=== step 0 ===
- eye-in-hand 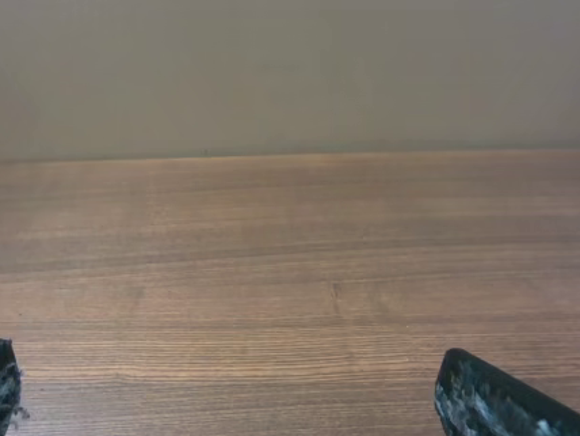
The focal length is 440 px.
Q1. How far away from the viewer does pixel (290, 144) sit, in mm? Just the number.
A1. 640

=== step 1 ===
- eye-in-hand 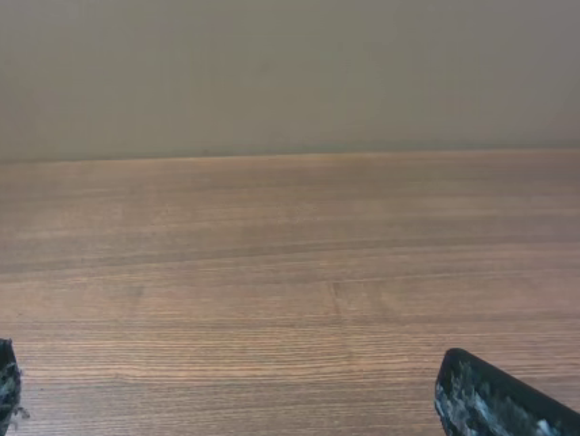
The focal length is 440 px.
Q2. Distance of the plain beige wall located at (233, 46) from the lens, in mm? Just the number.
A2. 561

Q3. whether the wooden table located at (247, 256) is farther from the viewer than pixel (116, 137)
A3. No

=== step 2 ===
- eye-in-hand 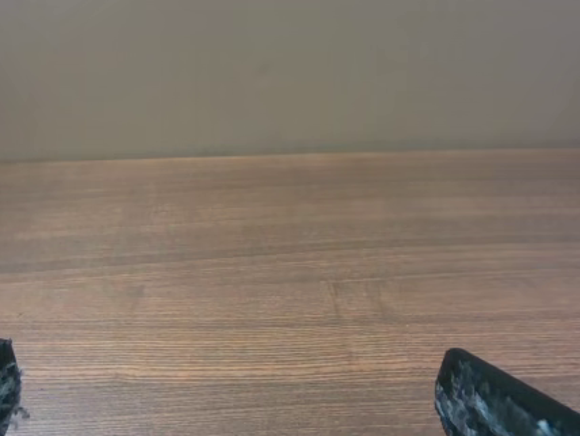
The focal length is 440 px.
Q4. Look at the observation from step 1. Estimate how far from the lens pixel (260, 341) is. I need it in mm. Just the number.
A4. 327

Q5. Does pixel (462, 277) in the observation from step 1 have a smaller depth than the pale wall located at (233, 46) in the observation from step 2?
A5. Yes

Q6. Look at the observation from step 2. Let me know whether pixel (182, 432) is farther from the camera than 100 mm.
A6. Yes

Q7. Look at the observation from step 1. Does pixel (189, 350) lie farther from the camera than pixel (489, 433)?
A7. Yes

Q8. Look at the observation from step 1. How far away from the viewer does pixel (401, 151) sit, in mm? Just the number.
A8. 645

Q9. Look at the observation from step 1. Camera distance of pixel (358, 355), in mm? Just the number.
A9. 322

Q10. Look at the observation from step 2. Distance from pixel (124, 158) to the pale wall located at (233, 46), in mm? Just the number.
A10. 224

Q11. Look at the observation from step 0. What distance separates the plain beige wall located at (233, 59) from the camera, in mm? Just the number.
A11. 569

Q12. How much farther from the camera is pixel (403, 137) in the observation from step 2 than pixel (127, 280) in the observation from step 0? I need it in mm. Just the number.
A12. 275

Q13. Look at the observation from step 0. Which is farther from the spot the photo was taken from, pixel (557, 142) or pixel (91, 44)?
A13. pixel (557, 142)

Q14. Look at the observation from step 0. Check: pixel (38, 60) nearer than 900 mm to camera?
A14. Yes

